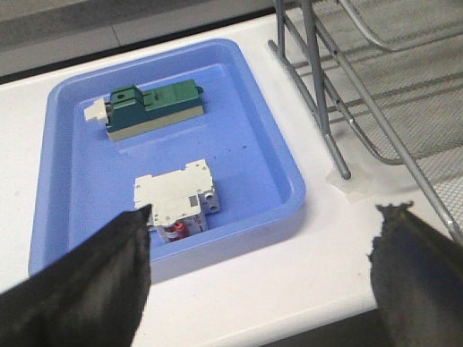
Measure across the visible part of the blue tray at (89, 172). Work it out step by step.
Physical span ≈ 26.1 cm
Opposite edges: (38, 189), (276, 126)
Span in pixels = √((276 - 38)² + (189 - 126)²) = 246 px
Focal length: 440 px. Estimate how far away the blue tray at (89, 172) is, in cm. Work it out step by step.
Distance = focal length · physical span / span in pixels = 440 · 26.1 / 246 = 46.7 cm
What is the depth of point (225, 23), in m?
0.71
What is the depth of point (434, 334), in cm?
8.5
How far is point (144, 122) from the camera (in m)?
0.54
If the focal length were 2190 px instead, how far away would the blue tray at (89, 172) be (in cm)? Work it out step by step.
Distance = focal length · physical span / span in pixels = 2190 · 26.1 / 246 = 232.4 cm
